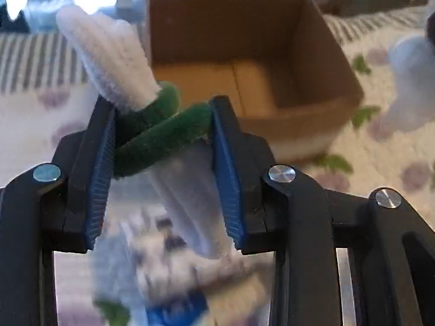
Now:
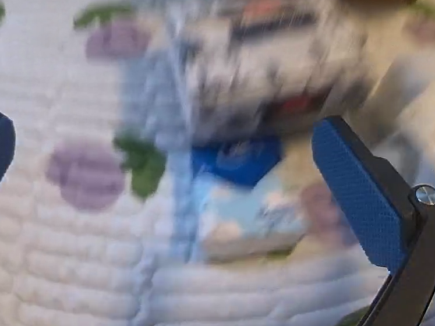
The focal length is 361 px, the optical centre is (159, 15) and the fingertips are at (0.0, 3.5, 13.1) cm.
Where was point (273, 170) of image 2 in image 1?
[199, 317]
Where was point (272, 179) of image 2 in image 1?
[199, 324]
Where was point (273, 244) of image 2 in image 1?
out of view
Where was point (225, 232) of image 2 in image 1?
out of view
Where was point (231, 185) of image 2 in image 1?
out of view
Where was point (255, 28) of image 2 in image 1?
[182, 237]
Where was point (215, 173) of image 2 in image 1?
[162, 324]
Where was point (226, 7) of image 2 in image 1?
[161, 221]
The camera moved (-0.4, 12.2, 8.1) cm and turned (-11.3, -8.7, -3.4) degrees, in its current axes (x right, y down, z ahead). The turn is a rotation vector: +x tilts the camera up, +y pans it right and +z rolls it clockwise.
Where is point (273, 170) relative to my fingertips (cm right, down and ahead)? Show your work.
In image 1: (199, 317)
Lens distortion: too large to triangulate
Depth by eye ≈ 16.8 cm
Right of the camera ≈ 5.9 cm
Down from the camera ≈ 8.0 cm
From the fingertips = (right, down, depth) − fingertips = (5.9, 8.0, 16.8) − (0.0, 3.5, 13.1) = (5.9, 4.5, 3.7) cm
Between the fingers? no
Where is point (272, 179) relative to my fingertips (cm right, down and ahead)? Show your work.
In image 1: (199, 324)
Lens distortion: too large to triangulate
Depth by eye ≈ 16.3 cm
Right of the camera ≈ 5.7 cm
Down from the camera ≈ 8.3 cm
From the fingertips = (right, down, depth) − fingertips = (5.7, 8.3, 16.3) − (0.0, 3.5, 13.1) = (5.7, 4.8, 3.2) cm
Between the fingers? no
